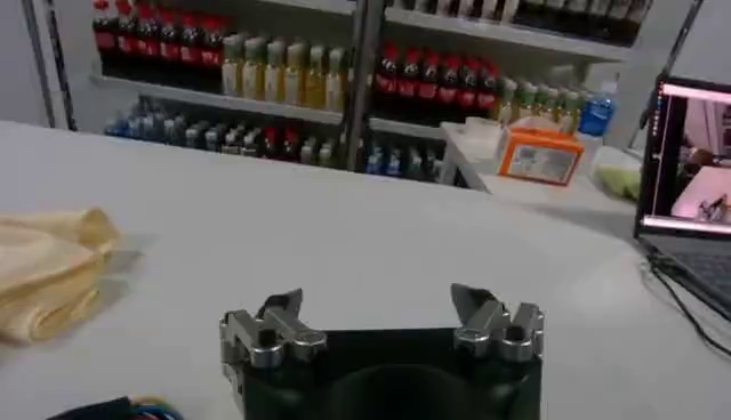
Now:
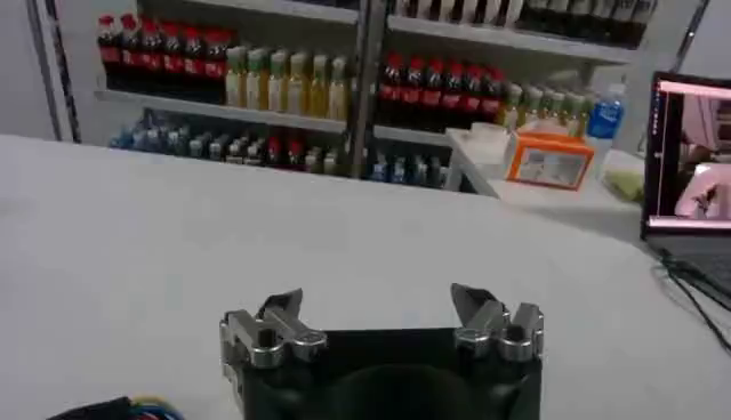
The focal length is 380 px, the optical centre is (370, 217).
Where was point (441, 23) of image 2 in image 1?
[438, 16]
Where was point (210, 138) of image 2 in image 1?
[206, 127]
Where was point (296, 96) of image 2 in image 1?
[293, 86]
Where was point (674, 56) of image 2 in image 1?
[668, 55]
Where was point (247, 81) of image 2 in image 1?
[243, 70]
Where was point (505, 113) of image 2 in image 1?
[500, 108]
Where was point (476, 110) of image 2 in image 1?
[472, 104]
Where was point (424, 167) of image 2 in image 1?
[419, 159]
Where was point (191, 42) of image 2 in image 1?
[187, 30]
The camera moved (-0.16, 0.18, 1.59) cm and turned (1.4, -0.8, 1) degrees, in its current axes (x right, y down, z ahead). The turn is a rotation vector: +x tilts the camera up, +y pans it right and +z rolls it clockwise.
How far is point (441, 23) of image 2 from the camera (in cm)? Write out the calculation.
Same point in image 1: (438, 16)
Lens distortion: small
With the camera's turn undone = (438, 16) rotated by (-1.4, 0.8, -1) degrees = (439, 26)
Shift in y = 26 - 23 = 3 px, too small to triangulate
Estimated depth ≈ 123.1 cm
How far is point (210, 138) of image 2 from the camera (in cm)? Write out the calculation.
Same point in image 1: (206, 127)
Lens distortion: small
With the camera's turn undone = (206, 127) rotated by (-1.4, 0.8, -1) degrees = (212, 140)
Shift in x = 212 - 210 = 2 px, too small to triangulate
Estimated depth ≈ 147.4 cm
